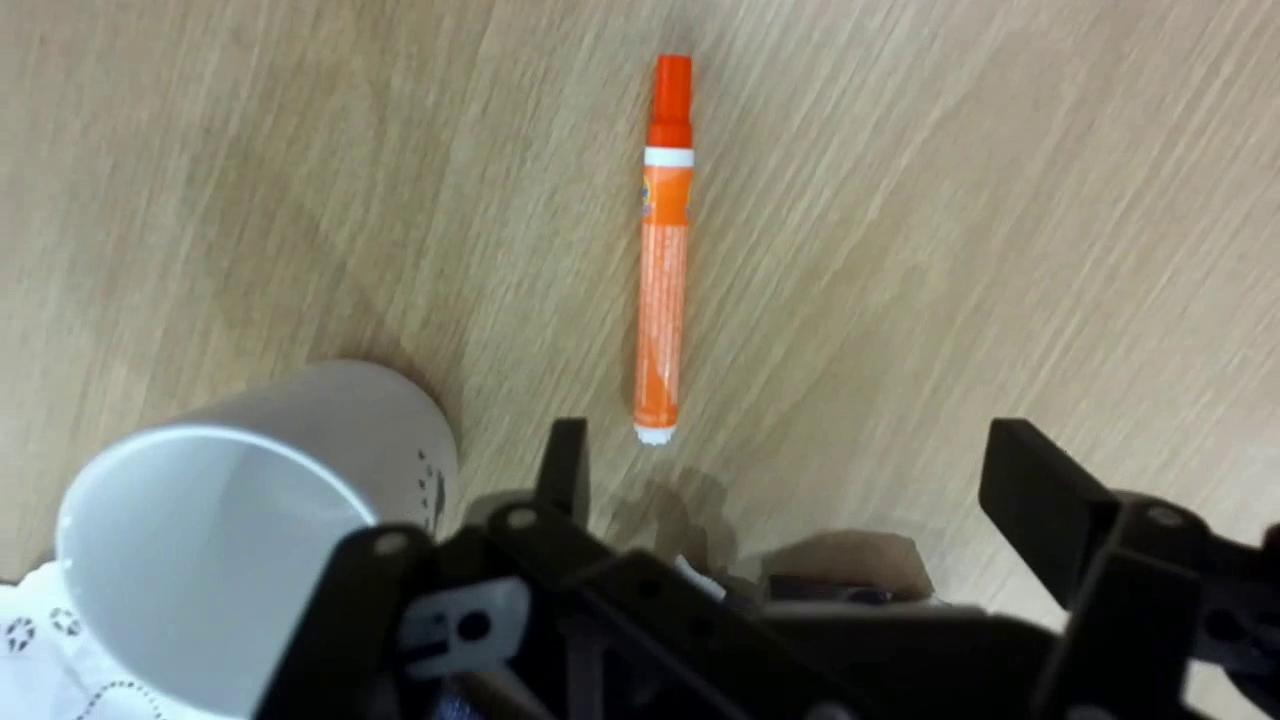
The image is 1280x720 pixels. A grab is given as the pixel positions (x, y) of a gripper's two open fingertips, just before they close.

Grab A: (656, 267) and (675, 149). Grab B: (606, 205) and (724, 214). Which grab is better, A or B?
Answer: B

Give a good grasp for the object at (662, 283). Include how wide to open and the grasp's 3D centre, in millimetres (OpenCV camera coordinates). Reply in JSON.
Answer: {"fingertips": [[609, 260], [717, 265]], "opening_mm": 38, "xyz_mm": [6, -35, 256]}

